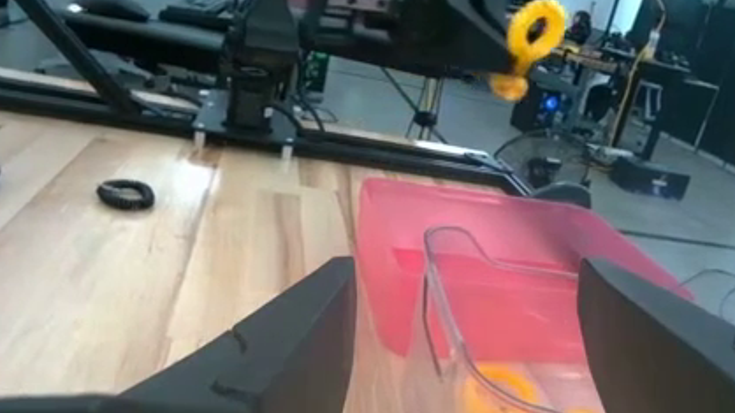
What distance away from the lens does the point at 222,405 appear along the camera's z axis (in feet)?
0.185

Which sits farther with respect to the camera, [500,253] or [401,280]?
[500,253]

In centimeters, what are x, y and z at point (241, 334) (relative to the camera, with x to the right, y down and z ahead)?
(-1.6, 1.6, 7.4)

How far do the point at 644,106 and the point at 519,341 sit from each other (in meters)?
4.586

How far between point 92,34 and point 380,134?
53.4 centimetres

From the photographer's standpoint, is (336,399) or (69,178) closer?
(336,399)

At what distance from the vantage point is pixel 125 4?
104.6 cm

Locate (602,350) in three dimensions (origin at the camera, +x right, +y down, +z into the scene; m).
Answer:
(0.039, 0.024, 0.092)

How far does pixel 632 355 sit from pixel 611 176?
4.460 meters

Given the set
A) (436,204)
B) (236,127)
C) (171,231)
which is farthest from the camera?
(236,127)

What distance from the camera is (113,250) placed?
17.99 inches

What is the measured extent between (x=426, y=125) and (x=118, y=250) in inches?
42.09

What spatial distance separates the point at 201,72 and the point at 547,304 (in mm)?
829

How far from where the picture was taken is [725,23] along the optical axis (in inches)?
185.58

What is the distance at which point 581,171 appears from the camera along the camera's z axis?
2983mm

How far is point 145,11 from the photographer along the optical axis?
3.491ft

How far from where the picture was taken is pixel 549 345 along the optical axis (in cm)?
41.7

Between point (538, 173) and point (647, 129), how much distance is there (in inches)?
83.02

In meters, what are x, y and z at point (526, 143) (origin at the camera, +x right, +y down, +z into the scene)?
(0.843, -0.334, 2.935)

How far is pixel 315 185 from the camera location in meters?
0.665

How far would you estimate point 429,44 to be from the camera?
1.104 feet

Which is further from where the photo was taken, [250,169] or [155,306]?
[250,169]

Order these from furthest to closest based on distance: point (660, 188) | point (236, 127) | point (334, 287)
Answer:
point (660, 188) → point (236, 127) → point (334, 287)
